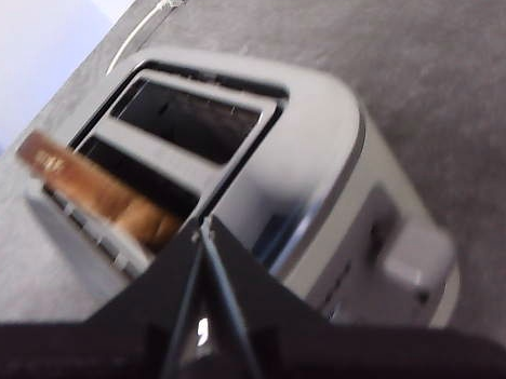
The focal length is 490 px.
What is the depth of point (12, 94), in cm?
136.5
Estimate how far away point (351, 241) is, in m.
0.214
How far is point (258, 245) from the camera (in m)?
0.201
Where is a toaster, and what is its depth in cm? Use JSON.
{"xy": [266, 147], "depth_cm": 23.0}
